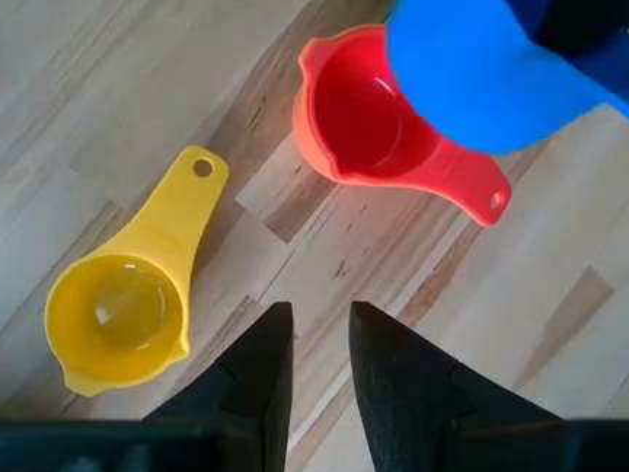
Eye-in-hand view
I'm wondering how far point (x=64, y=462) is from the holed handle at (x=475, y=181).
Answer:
Around 10.5 inches.
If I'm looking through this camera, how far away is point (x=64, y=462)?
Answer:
I'd say 1.3 inches.
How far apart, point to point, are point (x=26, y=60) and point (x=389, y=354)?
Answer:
About 11.0 inches apart.
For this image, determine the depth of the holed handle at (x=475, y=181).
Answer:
Estimated at 10.8 inches.
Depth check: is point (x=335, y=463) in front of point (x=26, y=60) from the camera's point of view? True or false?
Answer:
false
